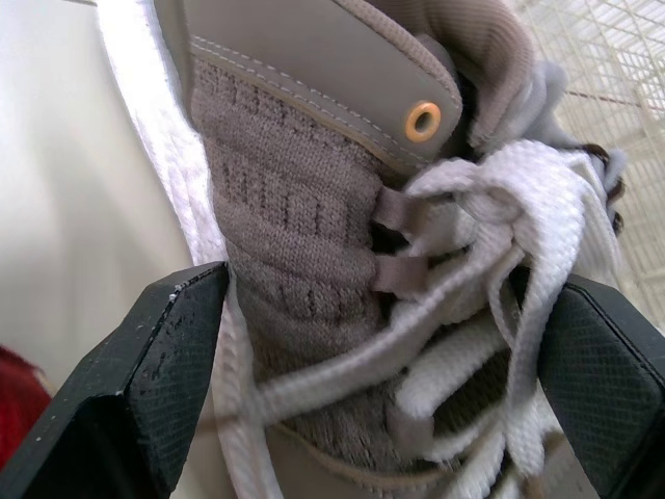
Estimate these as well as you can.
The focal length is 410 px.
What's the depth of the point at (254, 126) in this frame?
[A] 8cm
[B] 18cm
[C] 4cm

[A]

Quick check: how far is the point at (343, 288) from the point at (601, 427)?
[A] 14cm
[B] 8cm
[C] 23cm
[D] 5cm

[D]

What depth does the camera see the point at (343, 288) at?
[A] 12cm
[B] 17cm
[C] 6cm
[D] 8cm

[D]

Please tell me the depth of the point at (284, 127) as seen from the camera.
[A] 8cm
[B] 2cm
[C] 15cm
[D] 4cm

[A]

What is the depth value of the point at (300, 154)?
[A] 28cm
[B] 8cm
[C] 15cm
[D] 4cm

[B]

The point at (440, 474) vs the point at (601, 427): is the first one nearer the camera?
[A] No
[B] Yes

[A]

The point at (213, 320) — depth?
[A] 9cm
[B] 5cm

[A]

